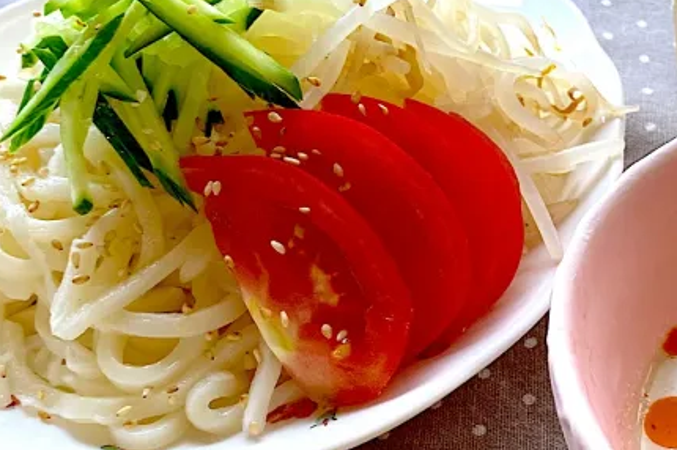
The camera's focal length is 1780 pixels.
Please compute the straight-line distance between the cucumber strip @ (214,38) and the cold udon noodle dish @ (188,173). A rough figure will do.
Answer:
Just about 3 cm.
